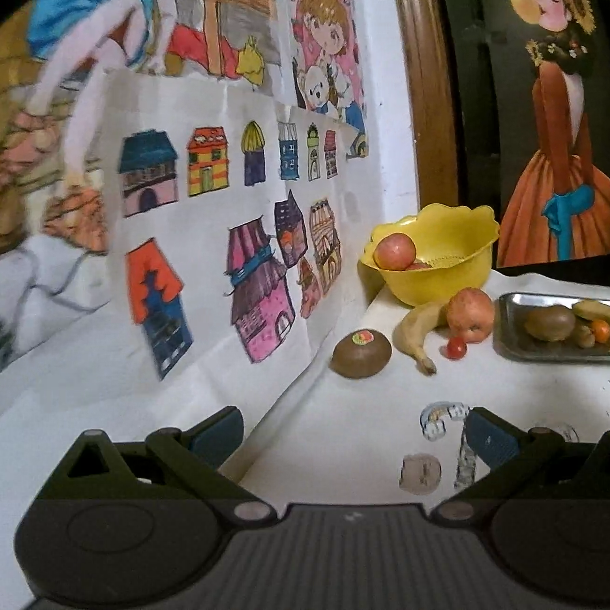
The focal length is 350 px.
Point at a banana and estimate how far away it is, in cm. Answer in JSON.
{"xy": [413, 331], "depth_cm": 41.9}
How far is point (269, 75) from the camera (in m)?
0.252
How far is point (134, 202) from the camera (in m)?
0.155
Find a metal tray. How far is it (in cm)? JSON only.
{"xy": [586, 354], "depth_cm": 34.8}
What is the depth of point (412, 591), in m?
0.040
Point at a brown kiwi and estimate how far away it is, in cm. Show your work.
Location: (362, 354)
Edge pixels: (340, 375), (382, 333)
Span in pixels = sqrt((382 - 340)**2 + (375 - 333)**2) = 59 px
True span ~ 6.3 cm
Depth = focal length * true span / span in pixels = 350 * 6.3 / 59 = 37.4 cm
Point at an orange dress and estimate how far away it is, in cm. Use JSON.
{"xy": [562, 164], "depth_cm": 81.8}
